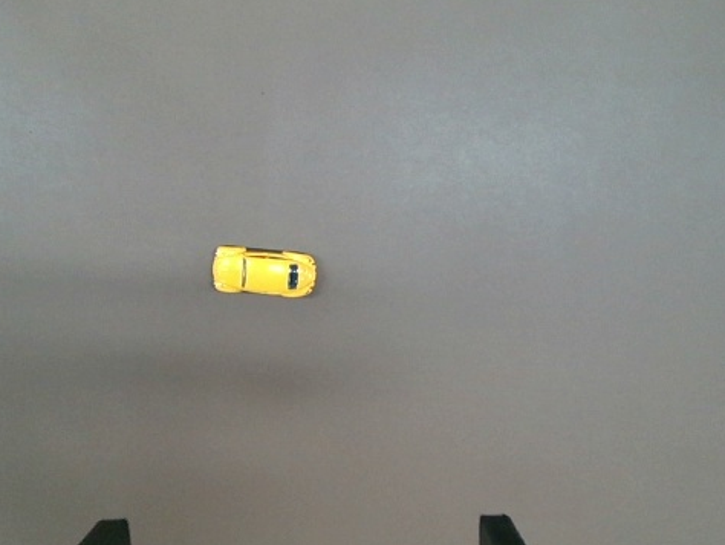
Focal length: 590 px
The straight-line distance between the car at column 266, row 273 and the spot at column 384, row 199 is 5.5 inches.
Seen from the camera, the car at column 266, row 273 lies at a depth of 22.8 inches.
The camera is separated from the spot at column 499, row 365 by 24.6 inches.
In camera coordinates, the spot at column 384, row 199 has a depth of 23.9 inches.
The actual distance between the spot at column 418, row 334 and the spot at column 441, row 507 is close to 7.9 inches.
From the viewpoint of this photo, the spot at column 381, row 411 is 25.0 inches away.
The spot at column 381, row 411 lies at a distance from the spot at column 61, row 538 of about 16.2 inches.
